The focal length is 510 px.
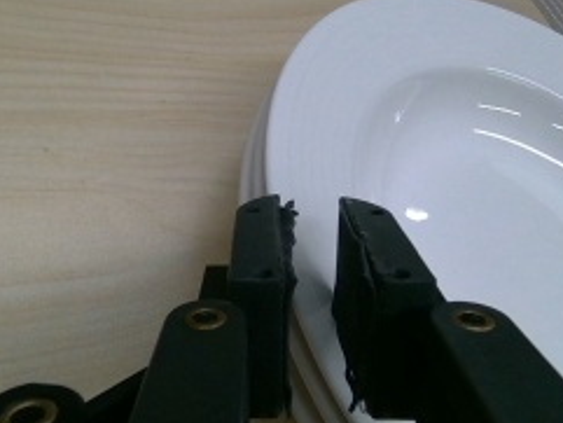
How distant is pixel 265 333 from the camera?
77 millimetres

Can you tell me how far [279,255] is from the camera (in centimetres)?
8.4

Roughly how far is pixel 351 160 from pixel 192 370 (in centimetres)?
9.8

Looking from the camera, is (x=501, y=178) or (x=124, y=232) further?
(x=501, y=178)

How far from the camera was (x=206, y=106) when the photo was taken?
0.197 meters

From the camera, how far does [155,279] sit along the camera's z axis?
15.3cm

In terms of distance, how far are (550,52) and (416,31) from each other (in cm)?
6.9

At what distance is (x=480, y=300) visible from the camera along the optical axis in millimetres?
180

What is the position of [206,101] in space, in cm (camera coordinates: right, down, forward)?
(-2.9, -4.3, 19.8)

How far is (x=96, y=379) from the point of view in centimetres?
13.2

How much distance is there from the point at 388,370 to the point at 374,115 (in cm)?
10.8

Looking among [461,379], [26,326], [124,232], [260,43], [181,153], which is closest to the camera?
[461,379]

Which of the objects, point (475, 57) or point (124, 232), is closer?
point (124, 232)

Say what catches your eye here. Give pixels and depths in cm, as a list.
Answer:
- top plate (522, 171): 21.2 cm

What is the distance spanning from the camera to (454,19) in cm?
20.1

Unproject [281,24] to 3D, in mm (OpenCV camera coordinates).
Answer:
(0, -89, 241)

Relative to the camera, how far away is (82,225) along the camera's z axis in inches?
6.00
